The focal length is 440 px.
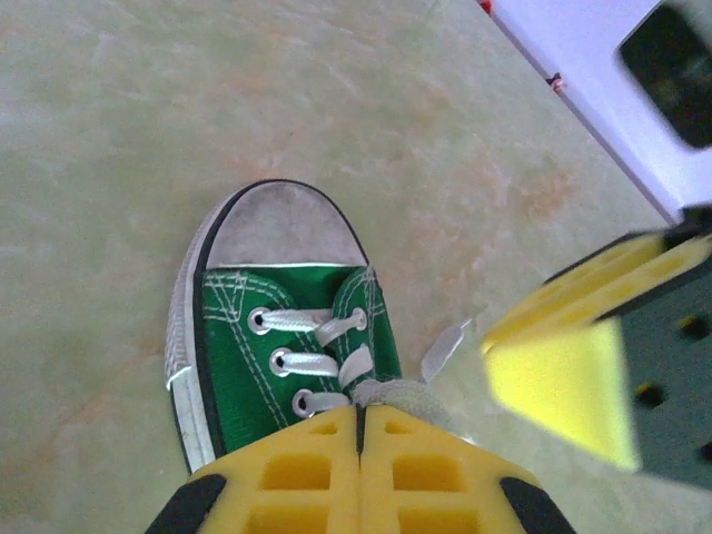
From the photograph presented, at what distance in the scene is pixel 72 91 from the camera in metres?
0.21

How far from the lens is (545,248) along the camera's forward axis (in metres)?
0.36

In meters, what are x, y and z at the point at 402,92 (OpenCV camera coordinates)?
(0.040, -0.151, 0.379)

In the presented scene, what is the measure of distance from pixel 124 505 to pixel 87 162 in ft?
0.47

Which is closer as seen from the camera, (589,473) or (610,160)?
(589,473)

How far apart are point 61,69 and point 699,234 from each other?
10.91 inches

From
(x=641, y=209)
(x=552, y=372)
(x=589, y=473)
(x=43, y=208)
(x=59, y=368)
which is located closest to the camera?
(x=552, y=372)

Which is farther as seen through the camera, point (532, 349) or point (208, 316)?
point (208, 316)

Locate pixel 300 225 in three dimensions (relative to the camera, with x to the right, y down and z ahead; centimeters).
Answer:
(-2.3, -1.7, 18.5)

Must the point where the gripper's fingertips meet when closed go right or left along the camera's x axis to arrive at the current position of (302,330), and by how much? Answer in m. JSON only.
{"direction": "left", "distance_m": 0.021}

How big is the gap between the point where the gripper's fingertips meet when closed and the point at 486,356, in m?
0.05

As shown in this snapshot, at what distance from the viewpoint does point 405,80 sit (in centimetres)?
39.5

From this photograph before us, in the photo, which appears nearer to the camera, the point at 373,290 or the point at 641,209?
the point at 373,290

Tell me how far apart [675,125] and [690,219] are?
3.2 cm

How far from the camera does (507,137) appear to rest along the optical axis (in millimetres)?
441

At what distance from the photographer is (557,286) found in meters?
0.14

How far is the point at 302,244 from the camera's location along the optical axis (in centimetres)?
17.9

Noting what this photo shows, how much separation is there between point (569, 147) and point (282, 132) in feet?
1.27

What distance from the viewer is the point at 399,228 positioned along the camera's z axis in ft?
0.92

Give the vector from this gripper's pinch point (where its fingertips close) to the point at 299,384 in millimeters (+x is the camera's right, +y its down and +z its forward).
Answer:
(-21, 12, 61)

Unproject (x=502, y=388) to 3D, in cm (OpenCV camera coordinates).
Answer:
(4.1, 3.4, 12.2)

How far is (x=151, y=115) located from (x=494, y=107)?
14.14 inches

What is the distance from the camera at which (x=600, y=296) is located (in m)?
0.11

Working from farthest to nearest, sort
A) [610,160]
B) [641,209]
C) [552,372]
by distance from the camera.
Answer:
[610,160] > [641,209] > [552,372]

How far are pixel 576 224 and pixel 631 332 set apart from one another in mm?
358

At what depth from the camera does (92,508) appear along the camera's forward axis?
0.444 ft

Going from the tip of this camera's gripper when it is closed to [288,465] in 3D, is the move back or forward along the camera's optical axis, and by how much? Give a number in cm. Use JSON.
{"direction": "back", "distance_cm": 2.4}
